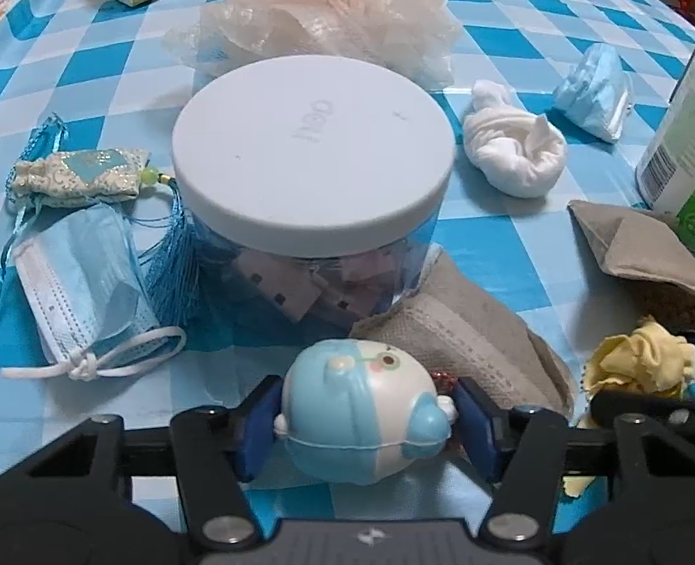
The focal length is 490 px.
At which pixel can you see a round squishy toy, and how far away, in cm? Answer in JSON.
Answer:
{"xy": [367, 417], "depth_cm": 13.0}

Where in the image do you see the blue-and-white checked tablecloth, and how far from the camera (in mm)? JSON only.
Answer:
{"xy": [50, 50], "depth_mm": 329}

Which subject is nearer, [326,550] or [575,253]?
[326,550]

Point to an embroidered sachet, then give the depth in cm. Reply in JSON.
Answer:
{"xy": [76, 177], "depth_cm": 20.5}

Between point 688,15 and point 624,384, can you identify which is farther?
point 688,15

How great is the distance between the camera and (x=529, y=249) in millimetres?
228

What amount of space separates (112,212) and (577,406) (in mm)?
218

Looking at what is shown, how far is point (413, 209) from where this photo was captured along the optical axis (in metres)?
0.144

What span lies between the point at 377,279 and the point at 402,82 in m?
0.080

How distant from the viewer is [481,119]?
24.2cm

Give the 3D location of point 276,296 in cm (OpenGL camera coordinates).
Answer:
(-2.5, -0.5, -16.6)

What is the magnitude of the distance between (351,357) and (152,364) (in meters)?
0.088

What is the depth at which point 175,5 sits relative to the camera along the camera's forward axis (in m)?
0.374

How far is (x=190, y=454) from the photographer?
0.273ft

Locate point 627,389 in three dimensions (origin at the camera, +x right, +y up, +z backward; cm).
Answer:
(11.6, -4.6, -17.5)

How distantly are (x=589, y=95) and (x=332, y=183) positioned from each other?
0.750 feet

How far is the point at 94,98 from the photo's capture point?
28.3 cm

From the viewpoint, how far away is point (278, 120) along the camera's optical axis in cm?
16.0

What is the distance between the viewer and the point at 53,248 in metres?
0.180

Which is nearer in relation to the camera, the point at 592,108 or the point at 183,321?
the point at 183,321
